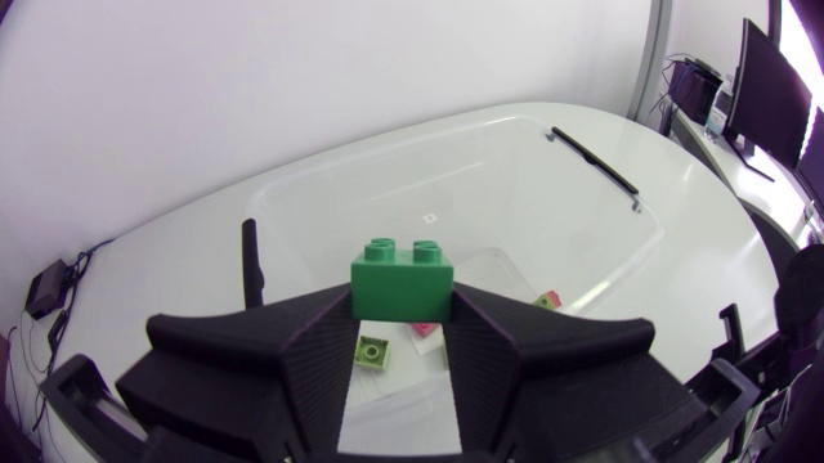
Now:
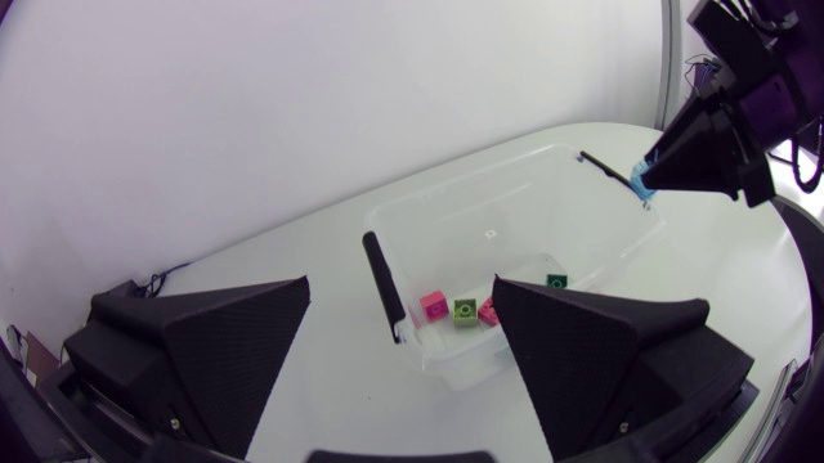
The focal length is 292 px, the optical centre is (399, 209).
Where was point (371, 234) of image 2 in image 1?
[251, 222]
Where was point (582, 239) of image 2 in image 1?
[544, 235]
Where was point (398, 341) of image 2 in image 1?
hidden
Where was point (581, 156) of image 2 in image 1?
[552, 133]
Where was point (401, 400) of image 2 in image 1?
hidden
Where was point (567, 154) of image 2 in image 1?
[533, 129]
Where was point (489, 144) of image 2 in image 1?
[441, 115]
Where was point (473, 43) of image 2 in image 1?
[432, 1]
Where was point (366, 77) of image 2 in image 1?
[302, 30]
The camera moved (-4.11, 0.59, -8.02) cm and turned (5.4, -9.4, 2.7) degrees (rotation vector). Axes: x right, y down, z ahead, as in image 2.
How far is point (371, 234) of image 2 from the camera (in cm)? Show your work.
Same point in image 1: (251, 222)
Lens distortion: too large to triangulate
Depth: about 27.5 cm
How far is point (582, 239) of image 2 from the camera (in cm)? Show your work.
Same point in image 1: (544, 235)
Lens distortion: too large to triangulate
Depth: about 35.5 cm
